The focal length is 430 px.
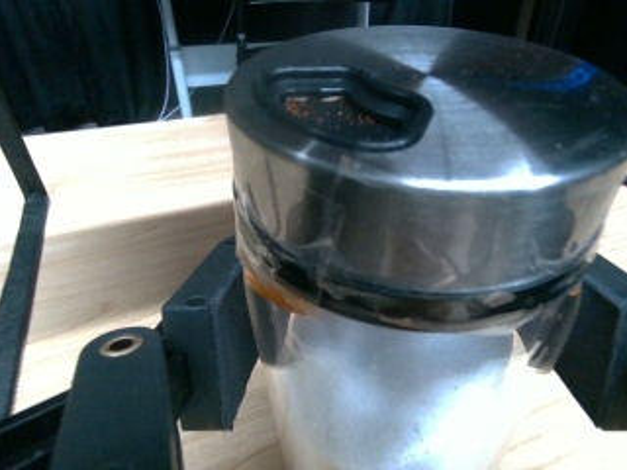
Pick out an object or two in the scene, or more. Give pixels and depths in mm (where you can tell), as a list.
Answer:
- shaker (428, 196): 52 mm
- steel lid (484, 108)

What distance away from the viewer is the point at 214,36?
1.696 meters

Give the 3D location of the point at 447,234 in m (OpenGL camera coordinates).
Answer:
(0.018, 0.000, -0.055)

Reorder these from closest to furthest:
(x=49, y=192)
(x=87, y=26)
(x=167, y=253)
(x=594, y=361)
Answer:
(x=594, y=361), (x=167, y=253), (x=49, y=192), (x=87, y=26)

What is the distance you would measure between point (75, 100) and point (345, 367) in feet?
7.012

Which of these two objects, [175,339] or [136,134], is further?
[136,134]

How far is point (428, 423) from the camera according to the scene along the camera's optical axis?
7.4 centimetres

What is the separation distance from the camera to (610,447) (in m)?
0.173

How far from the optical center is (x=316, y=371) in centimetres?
7.5

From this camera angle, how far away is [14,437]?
0.237ft

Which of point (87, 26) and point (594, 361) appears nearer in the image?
point (594, 361)

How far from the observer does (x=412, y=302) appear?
61 mm

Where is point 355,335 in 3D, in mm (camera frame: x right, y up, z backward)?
(7, -16, -67)

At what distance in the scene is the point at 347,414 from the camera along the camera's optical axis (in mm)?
77

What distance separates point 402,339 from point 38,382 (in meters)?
0.204

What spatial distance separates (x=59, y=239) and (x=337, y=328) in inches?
11.09

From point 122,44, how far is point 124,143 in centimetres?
164.4

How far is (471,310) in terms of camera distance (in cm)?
6.1
